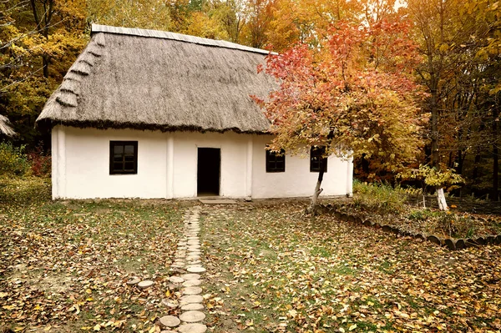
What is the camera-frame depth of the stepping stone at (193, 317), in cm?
422.5
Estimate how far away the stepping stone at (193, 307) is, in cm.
447.7
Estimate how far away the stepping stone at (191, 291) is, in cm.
496.5
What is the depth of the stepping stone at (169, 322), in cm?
408.2
